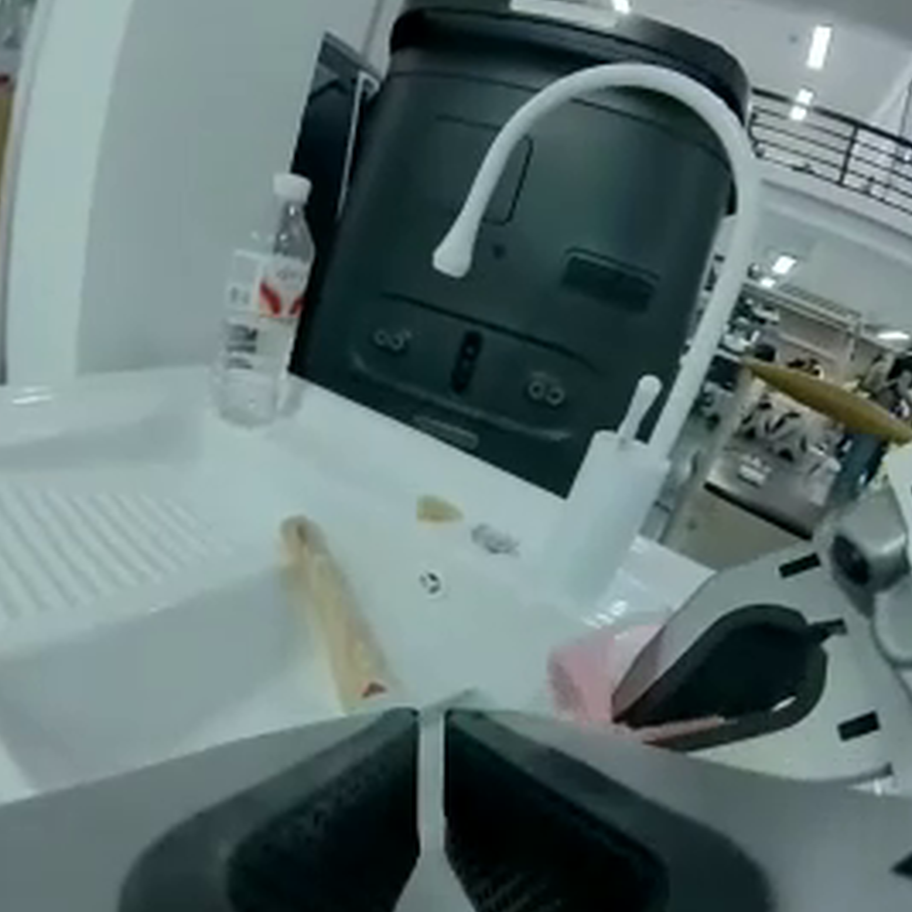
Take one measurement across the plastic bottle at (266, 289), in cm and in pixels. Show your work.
Physical size ≈ 22.8 cm
Endpoints: (240, 420), (290, 175)
Size in pixels = √((290 − 240)² + (420 − 175)²) = 250 px
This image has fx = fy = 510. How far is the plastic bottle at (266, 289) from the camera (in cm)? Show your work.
Depth = focal length × physical size ÷ size in pixels = 510 × 22.8 ÷ 250 = 46.5 cm
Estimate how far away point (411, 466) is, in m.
0.473
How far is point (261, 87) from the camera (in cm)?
47.6
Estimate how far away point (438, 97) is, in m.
0.630
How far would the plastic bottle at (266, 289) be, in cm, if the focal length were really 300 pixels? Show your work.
Depth = focal length × physical size ÷ size in pixels = 300 × 22.8 ÷ 250 = 27.4 cm
